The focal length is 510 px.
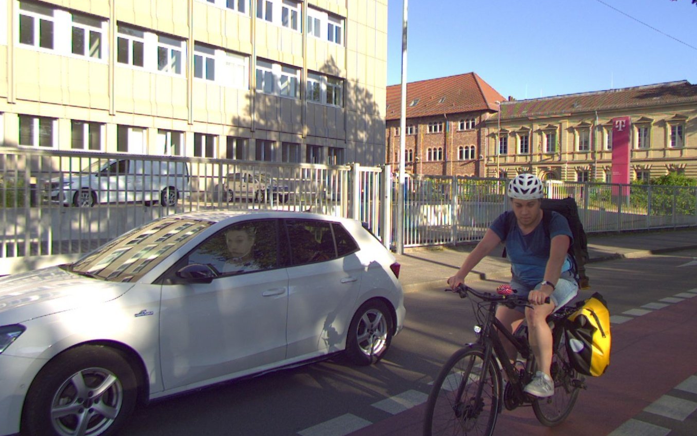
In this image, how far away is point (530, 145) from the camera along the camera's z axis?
59258mm

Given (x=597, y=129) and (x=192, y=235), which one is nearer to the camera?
(x=192, y=235)

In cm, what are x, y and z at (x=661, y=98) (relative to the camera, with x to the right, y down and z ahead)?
(2994, -1108, 5080)

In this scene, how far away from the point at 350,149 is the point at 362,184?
28418 millimetres

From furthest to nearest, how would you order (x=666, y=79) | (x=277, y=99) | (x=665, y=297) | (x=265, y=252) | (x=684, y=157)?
1. (x=666, y=79)
2. (x=684, y=157)
3. (x=277, y=99)
4. (x=665, y=297)
5. (x=265, y=252)

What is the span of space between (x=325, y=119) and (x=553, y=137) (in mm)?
31249

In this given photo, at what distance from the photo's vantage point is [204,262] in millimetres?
4952

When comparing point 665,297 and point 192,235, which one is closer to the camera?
point 192,235

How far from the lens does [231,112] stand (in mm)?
31526

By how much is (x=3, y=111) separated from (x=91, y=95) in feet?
13.3

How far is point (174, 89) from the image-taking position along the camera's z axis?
93.6 ft

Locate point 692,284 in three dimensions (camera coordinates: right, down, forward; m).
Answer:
(6.00, 1.10, 9.43)

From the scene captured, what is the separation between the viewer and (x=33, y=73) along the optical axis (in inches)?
902

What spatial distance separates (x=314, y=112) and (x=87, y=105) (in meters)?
16.5

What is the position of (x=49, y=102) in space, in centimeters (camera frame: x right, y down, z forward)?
(-1440, -534, 2339)

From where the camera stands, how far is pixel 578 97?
58.6 meters

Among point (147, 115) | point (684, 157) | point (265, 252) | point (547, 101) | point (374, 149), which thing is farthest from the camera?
point (547, 101)

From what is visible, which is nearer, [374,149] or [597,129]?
[374,149]

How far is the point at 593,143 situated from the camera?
181 feet

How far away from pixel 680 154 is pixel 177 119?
46.2m

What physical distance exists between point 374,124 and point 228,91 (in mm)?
14813

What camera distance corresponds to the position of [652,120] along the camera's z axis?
5150cm

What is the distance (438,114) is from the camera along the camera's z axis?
66824mm
